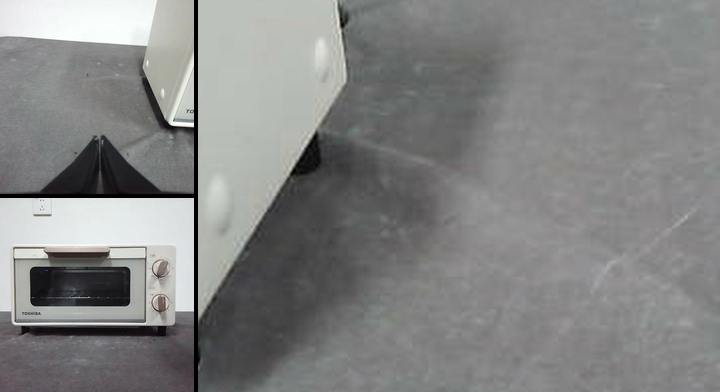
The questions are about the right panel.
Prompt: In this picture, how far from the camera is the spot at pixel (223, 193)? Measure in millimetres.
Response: 306 millimetres

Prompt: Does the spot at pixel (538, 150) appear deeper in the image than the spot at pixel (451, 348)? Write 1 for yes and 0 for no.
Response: 1

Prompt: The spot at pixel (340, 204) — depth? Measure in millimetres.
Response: 410 millimetres

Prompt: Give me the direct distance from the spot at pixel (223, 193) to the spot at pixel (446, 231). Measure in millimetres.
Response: 109 millimetres

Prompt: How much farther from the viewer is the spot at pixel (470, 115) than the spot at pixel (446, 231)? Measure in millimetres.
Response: 97 millimetres

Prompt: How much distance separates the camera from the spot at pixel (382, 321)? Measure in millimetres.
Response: 336 millimetres

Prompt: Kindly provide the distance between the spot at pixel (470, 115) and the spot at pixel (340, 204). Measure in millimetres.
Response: 105 millimetres

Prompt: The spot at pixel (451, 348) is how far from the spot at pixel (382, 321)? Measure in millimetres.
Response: 30 millimetres

